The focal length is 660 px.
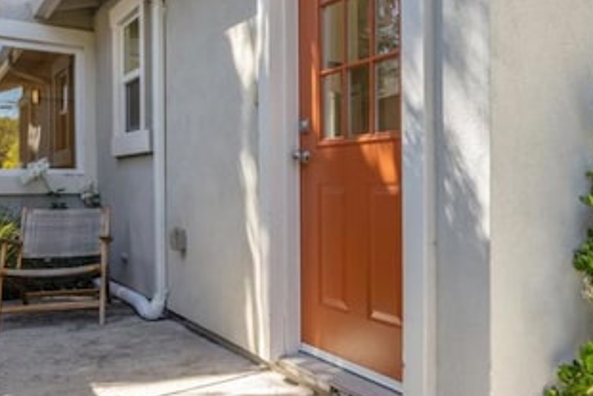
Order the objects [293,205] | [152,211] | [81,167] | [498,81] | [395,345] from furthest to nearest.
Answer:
[81,167]
[152,211]
[293,205]
[395,345]
[498,81]

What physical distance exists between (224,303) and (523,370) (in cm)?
226

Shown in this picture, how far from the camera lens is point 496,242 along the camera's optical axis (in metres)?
2.13

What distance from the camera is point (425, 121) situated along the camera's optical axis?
93.5 inches

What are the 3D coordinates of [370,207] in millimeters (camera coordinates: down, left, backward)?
(43, -342, -2979)

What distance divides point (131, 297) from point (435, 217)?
3637 mm

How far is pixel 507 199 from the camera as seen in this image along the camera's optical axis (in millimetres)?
2156

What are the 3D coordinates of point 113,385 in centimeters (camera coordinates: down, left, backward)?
(95, 90, -352)

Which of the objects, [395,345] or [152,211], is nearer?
[395,345]

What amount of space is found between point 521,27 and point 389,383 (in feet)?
5.28

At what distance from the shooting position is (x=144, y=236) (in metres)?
5.46

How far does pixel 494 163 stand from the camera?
6.97 ft

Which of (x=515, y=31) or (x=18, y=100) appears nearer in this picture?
(x=515, y=31)

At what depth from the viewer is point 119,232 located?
6.06 metres

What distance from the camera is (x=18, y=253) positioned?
5.63 m

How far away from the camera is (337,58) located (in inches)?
129

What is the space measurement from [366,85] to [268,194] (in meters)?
0.81

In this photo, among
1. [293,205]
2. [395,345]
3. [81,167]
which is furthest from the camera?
[81,167]

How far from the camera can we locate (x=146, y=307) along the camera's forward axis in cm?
508

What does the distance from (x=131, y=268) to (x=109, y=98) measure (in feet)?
5.49

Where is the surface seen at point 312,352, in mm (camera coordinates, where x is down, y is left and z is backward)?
(802, -96, -3452)

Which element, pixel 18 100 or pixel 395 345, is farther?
pixel 18 100

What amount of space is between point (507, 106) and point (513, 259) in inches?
20.5
